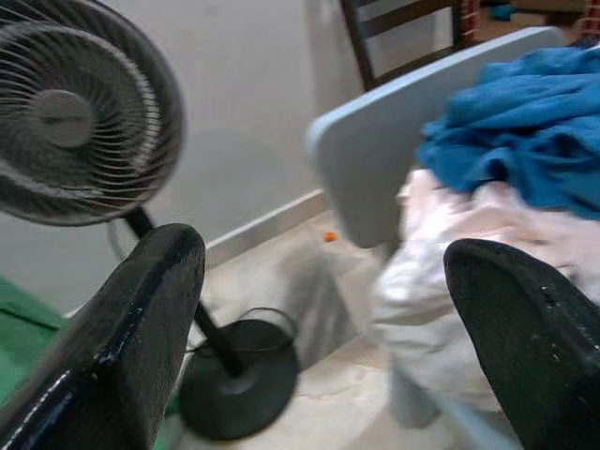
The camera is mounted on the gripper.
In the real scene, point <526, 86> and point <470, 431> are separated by 0.41 m, point to point.
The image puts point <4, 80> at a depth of 0.39 m.
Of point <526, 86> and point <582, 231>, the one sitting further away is point <526, 86>.
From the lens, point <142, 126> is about 0.46 m away.
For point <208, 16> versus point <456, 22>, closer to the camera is point <208, 16>.
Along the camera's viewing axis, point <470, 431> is 0.47 m out.
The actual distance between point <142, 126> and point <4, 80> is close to 0.13 m.
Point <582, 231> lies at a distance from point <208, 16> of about 0.89 m.
